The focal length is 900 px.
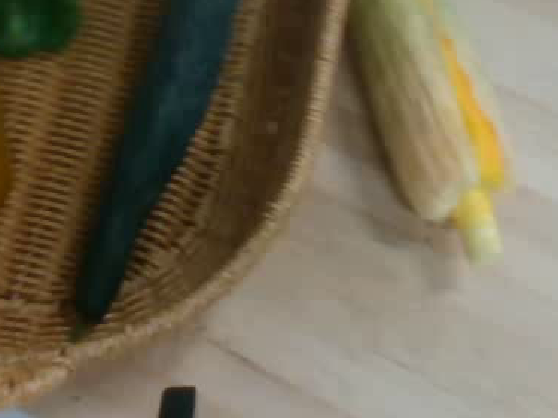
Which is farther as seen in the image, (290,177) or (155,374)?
(155,374)

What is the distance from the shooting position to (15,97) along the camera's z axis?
1.525 ft

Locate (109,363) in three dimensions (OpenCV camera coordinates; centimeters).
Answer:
(-7.9, 7.2, 41.5)

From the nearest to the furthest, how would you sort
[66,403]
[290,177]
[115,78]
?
[290,177] < [66,403] < [115,78]

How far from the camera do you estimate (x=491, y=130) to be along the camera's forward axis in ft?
1.358

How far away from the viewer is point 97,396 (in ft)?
1.339

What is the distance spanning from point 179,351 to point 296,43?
0.541ft

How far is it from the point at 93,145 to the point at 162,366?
0.395 ft

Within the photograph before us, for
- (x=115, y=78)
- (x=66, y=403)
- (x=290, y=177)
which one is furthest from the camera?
(x=115, y=78)

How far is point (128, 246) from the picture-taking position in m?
0.408

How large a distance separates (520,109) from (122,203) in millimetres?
213

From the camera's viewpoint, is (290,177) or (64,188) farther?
(64,188)

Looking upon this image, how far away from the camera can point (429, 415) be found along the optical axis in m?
0.410

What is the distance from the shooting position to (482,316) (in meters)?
0.430

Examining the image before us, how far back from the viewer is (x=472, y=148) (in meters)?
0.409

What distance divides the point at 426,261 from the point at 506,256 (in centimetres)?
3.9

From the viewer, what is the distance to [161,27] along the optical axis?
1.379 ft

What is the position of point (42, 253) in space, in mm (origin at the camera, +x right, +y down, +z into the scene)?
(-114, 22, 431)

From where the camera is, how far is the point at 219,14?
422mm

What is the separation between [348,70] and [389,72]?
49 millimetres

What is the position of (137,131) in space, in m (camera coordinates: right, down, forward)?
(-0.064, -0.035, 0.407)

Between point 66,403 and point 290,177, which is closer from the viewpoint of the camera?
point 290,177

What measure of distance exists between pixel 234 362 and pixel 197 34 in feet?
0.501
